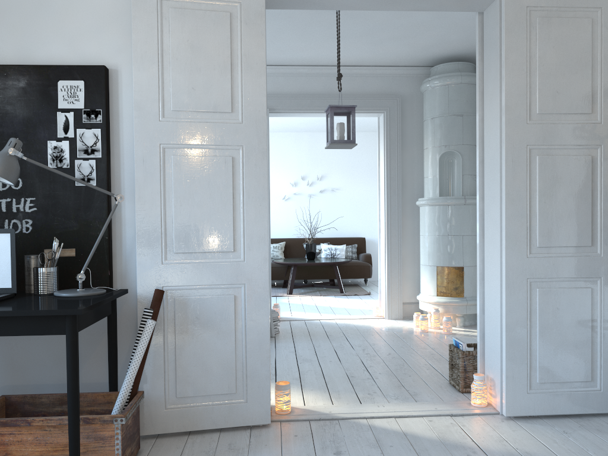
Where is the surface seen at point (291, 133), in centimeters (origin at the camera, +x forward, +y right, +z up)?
(981, -24, 195)

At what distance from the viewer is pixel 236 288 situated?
2743 mm

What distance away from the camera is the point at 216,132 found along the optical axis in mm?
2697

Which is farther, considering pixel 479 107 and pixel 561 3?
pixel 479 107

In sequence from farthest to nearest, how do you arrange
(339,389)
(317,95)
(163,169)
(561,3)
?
1. (317,95)
2. (339,389)
3. (561,3)
4. (163,169)

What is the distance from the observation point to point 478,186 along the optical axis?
10.4ft

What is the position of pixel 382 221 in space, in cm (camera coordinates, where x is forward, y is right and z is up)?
(602, 90, 18)

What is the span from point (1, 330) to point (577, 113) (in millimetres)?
2963

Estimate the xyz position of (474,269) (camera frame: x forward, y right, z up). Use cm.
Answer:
(538, 175, -32)

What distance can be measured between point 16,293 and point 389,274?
13.7 feet

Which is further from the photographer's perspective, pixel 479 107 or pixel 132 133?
pixel 479 107

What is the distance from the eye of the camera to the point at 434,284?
18.0ft

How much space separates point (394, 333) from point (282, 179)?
527 centimetres

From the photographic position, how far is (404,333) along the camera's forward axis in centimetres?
513

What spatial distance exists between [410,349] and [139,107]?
9.90 feet

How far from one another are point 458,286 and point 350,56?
2.62 meters

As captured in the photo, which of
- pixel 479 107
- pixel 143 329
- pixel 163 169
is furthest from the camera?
pixel 479 107

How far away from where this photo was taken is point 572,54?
2830mm

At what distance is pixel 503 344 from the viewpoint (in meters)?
2.87

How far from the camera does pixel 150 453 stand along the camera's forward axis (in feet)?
8.18

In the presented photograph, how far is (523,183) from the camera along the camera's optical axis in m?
2.83

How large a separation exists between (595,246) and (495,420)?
1096 mm

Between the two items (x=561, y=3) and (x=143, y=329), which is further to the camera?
(x=561, y=3)
